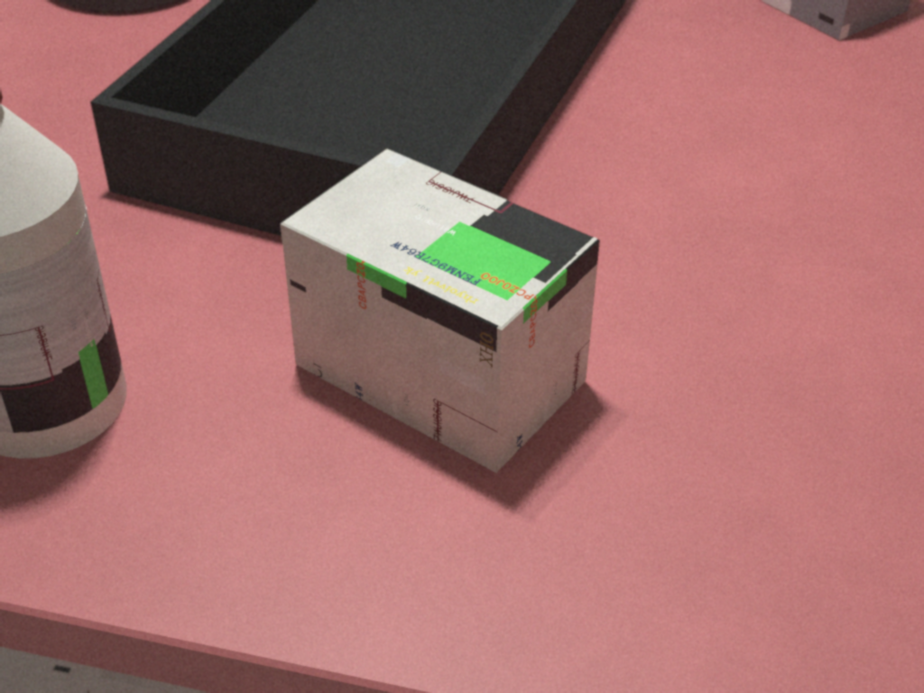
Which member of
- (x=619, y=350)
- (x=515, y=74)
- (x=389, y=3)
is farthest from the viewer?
(x=389, y=3)

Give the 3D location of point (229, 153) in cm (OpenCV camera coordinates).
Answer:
(-11.3, -9.4, 62.0)

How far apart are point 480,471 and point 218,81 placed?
0.327m

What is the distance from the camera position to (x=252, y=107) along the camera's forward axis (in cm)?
72.7

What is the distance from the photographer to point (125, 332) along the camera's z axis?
23.09 inches

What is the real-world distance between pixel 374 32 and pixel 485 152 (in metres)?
0.203

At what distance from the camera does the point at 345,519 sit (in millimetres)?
504

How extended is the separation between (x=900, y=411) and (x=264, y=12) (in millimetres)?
437

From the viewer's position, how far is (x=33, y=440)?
0.521 meters

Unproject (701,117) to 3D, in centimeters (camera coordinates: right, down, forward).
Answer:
(13.7, -13.1, 72.9)

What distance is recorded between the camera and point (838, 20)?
31.12 inches

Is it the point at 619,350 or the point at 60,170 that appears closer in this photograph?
the point at 60,170

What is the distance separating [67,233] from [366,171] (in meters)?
0.131

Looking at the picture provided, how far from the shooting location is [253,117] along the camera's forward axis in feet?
2.360

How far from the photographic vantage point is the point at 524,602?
47.5cm

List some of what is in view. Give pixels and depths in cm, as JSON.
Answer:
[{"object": "box", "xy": [440, 304], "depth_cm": 48.4}]

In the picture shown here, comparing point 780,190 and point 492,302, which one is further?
point 780,190

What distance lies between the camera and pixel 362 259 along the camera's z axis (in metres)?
0.500
